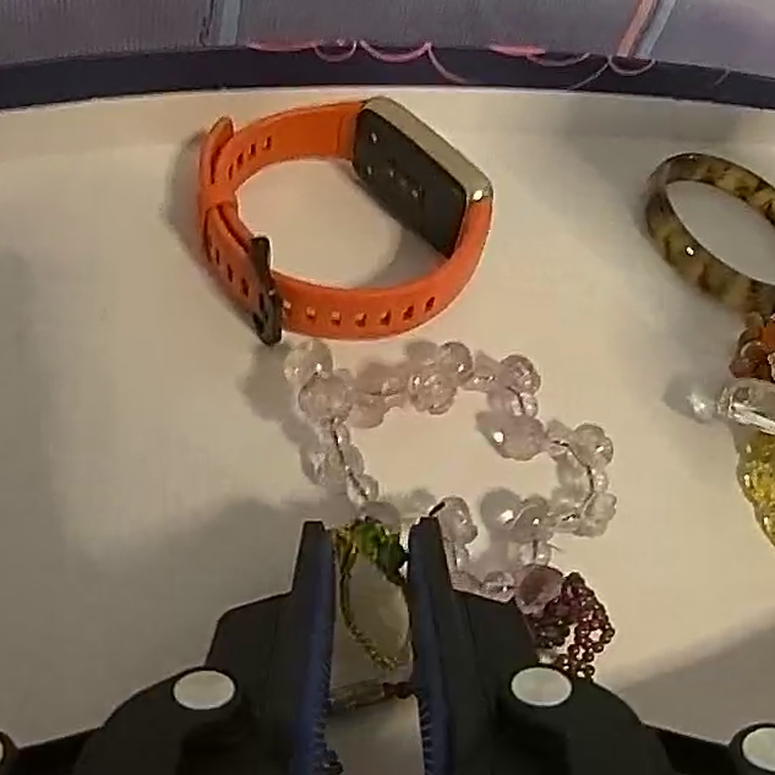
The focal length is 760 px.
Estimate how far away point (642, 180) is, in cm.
21.7
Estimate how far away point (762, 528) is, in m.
0.153
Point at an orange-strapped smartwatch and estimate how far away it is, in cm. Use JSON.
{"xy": [409, 169], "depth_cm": 17.7}
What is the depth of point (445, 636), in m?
0.090
